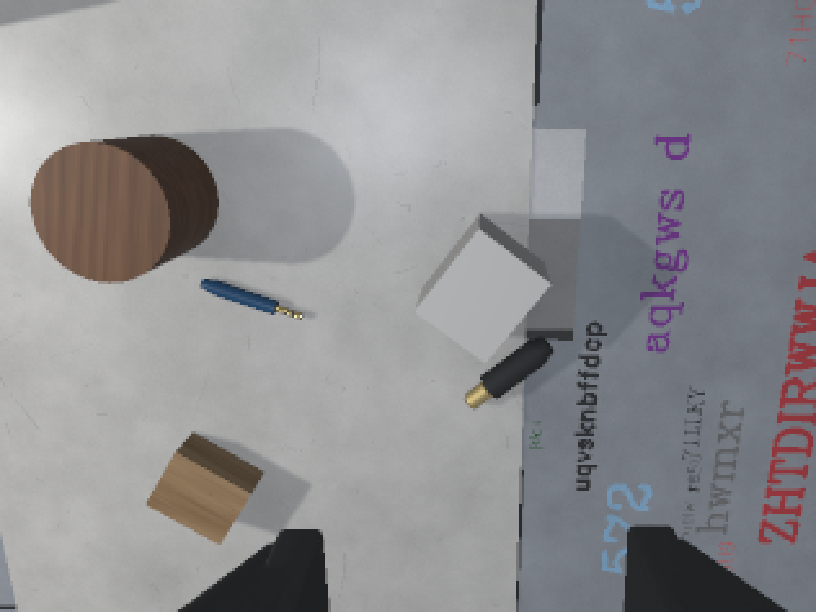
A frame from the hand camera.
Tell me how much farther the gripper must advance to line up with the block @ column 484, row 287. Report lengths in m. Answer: 0.223 m.
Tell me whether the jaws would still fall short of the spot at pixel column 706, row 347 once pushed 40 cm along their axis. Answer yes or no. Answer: No.
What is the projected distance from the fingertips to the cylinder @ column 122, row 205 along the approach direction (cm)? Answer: 21.4 cm.
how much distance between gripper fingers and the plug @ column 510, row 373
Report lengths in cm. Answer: 26.2 cm.
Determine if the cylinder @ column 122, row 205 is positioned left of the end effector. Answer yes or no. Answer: Yes.
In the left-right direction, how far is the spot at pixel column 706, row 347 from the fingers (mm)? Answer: Right by 120 mm.
